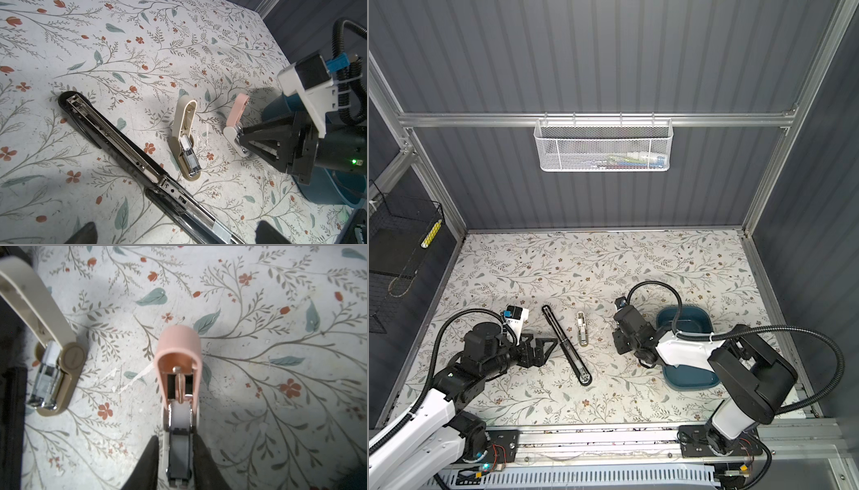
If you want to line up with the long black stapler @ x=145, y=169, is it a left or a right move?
Left
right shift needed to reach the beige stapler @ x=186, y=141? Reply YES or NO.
YES
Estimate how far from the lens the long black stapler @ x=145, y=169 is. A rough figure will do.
7 inches
